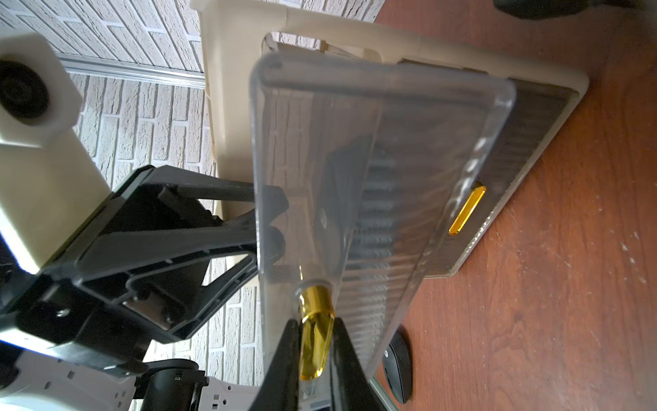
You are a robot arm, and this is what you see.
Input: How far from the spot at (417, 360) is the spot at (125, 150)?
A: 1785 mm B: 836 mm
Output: B
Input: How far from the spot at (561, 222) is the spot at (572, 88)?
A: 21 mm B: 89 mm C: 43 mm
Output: B
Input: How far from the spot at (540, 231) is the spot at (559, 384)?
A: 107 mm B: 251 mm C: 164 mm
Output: A
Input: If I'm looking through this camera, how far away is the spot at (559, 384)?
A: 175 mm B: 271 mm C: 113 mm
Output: A
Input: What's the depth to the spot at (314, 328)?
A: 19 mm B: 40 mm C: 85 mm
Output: C
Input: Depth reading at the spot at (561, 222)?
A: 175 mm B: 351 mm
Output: A
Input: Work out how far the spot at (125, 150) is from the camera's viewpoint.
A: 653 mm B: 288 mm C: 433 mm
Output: A
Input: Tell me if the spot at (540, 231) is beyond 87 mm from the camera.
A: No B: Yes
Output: B
